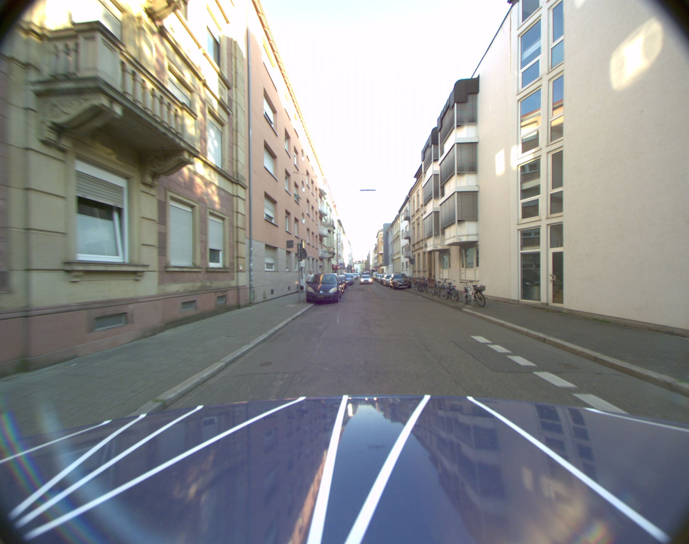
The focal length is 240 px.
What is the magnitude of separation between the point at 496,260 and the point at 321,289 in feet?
29.6

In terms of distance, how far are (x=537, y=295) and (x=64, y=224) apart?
15497mm

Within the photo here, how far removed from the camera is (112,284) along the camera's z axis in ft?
15.8

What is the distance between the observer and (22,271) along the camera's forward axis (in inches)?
140

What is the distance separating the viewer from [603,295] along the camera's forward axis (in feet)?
22.4

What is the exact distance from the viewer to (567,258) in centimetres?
802

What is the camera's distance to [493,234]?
41.1ft

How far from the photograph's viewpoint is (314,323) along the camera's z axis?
27.7 feet

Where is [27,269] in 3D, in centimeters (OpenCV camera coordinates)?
(-474, -8, 360)

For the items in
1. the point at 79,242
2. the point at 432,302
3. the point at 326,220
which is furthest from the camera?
the point at 326,220

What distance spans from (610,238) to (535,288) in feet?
17.1

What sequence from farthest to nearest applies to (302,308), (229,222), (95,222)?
(302,308) → (229,222) → (95,222)

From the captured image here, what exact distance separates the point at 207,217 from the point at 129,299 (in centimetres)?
365

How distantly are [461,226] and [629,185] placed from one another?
8.25 m

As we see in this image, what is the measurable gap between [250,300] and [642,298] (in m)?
12.4

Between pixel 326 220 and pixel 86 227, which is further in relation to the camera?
pixel 326 220

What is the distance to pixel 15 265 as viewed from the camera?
3.54 meters

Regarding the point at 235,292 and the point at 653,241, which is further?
the point at 235,292

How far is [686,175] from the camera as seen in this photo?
5082mm

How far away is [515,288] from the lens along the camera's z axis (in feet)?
35.5

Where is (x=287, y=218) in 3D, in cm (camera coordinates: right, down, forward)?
(-413, -401, 1721)

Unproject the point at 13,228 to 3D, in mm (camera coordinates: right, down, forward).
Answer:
(-4835, -677, 3515)

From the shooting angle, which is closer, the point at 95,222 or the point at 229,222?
the point at 95,222
